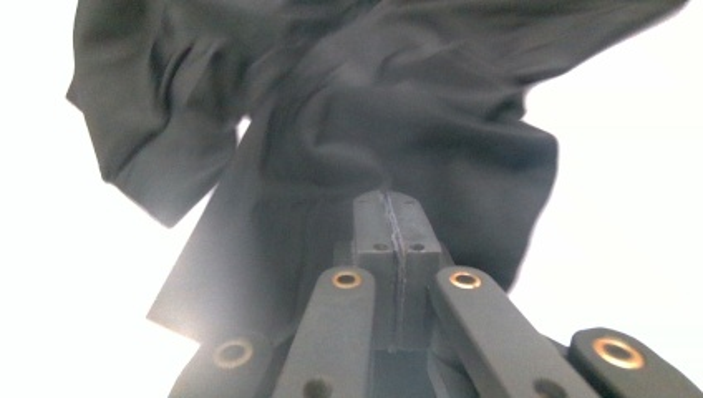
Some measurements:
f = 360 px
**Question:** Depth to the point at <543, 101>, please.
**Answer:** 7.4 inches

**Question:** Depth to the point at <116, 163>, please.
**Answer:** 7.0 inches

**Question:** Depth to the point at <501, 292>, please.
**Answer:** 2.6 inches

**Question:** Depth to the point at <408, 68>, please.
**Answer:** 7.5 inches

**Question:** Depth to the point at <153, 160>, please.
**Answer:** 6.8 inches

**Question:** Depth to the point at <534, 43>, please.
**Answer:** 8.2 inches

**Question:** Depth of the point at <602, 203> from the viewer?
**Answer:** 6.0 inches

